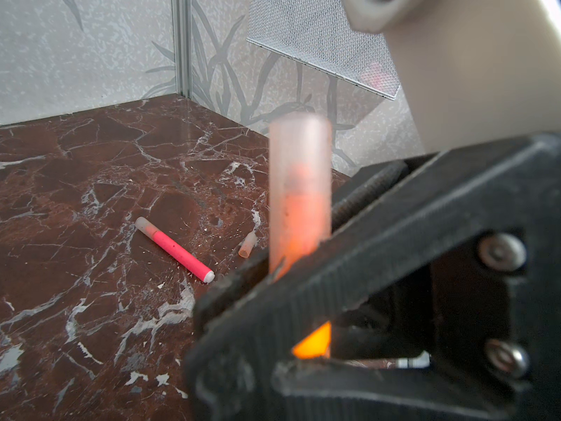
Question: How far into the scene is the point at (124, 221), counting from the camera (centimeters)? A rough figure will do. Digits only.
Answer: 35

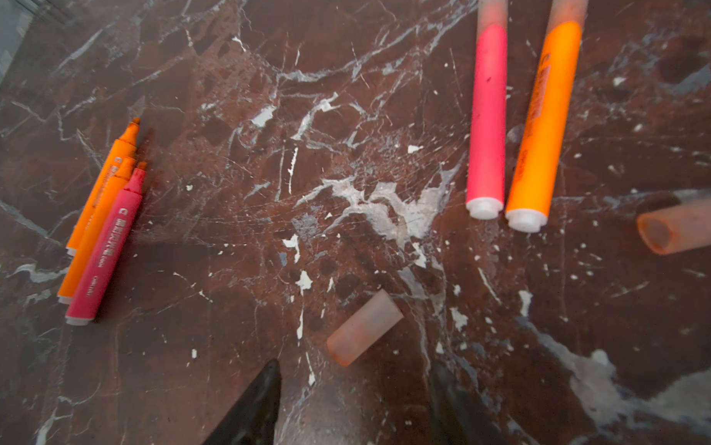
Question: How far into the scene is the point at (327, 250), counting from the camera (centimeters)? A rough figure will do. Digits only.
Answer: 15

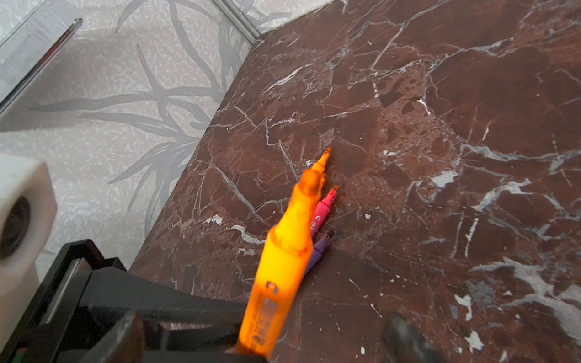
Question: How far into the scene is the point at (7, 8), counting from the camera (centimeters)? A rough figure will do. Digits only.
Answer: 49

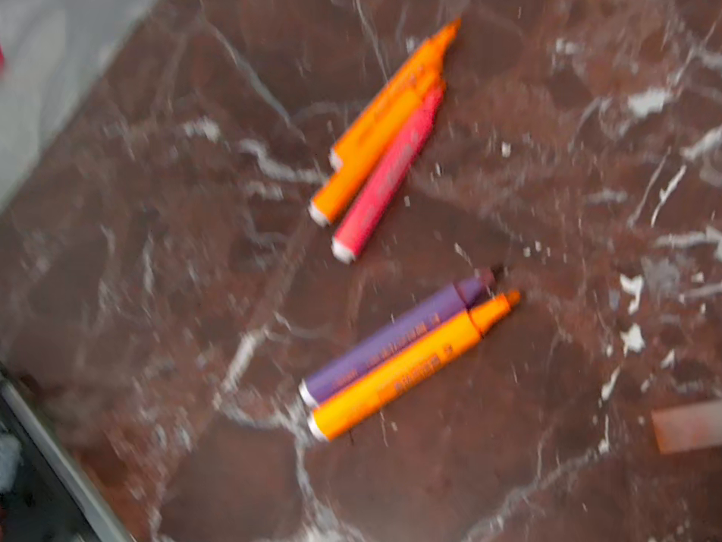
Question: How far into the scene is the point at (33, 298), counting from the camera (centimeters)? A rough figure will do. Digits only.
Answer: 47

